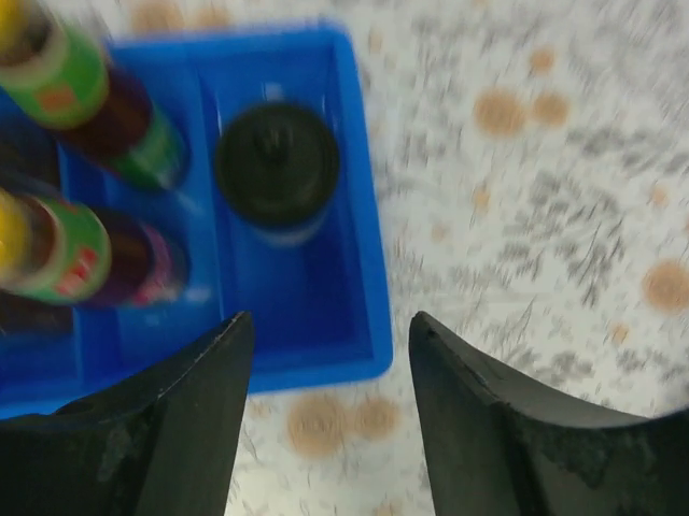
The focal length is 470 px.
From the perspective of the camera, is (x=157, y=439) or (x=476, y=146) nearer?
(x=157, y=439)

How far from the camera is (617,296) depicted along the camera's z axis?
349mm

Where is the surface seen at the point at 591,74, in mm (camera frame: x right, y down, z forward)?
(190, -141, 363)

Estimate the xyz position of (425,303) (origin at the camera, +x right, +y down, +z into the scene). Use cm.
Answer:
(5.8, 3.3, 33.8)

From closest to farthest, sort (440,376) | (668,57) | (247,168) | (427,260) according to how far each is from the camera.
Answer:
(440,376), (247,168), (427,260), (668,57)

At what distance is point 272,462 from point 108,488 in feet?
0.94

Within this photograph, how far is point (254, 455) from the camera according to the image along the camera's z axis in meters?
0.32

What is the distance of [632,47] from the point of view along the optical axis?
36.7 cm

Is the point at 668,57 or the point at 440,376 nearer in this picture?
the point at 440,376

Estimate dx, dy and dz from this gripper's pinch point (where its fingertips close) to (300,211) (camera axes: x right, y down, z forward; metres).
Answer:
(-0.016, -0.042, 0.071)

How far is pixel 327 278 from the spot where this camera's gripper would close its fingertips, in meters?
0.18

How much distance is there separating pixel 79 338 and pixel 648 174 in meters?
0.41

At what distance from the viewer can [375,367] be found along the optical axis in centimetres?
24.7

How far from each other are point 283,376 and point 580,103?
11.91 inches

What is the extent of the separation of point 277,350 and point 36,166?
0.19 m

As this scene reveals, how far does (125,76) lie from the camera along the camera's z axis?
0.22 meters

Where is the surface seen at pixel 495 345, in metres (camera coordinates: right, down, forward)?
(0.109, 0.064, 0.339)

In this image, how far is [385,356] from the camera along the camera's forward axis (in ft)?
0.81

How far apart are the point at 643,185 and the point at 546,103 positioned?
3.80 inches

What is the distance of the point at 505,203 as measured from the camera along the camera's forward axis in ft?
1.14

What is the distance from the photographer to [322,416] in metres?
0.33

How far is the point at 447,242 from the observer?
0.34 meters

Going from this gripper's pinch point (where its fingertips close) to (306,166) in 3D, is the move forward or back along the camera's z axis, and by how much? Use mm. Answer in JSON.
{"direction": "forward", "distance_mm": 71}

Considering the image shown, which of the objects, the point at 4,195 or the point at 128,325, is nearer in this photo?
the point at 4,195

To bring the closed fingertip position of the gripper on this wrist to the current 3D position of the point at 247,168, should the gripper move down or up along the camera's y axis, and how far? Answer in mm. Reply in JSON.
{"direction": "up", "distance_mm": 63}

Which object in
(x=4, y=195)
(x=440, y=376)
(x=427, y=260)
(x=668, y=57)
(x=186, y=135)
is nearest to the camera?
(x=440, y=376)

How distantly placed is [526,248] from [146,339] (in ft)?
0.92
